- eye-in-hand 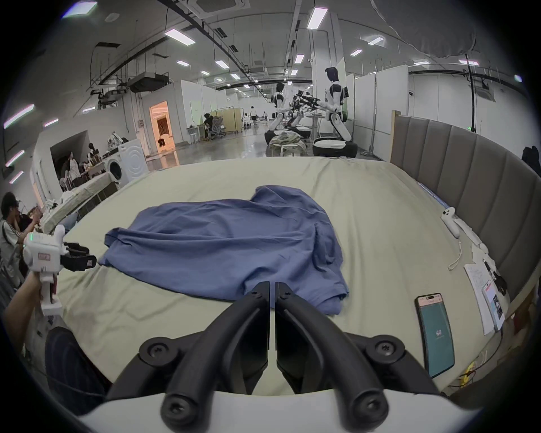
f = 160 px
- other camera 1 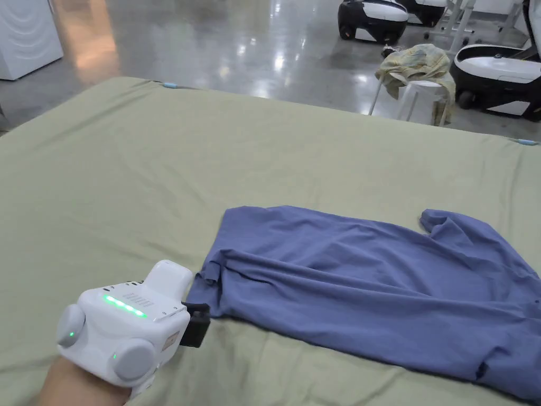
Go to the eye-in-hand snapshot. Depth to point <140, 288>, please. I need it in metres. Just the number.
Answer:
0.24
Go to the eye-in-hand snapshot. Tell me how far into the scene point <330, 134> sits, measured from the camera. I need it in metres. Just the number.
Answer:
4.72
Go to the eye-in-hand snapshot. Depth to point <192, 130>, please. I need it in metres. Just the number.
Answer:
5.77
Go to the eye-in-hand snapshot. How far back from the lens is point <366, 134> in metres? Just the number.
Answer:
2.81
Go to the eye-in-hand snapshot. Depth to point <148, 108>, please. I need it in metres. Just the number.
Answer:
4.75
